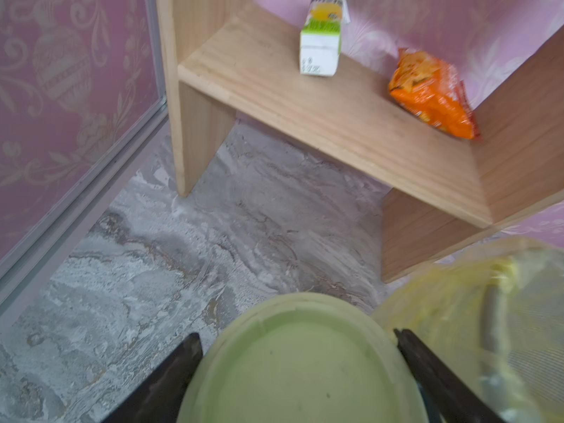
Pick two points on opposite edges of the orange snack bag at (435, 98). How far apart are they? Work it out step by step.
Physical span: about 8.5 cm
Opposite edges: (425, 121), (452, 65)
Span in the image = sqrt((452 - 425)^2 + (121 - 65)^2) = 62 px
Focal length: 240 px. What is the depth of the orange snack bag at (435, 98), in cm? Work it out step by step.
Distance = focal length * physical span / span in the image = 240 * 8.5 / 62 = 32.9 cm
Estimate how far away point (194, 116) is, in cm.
30.1
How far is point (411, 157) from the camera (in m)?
0.283
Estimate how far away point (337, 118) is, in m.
0.270
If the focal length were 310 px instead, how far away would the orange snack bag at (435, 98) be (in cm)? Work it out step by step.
Distance = focal length * physical span / span in the image = 310 * 8.5 / 62 = 42.5 cm
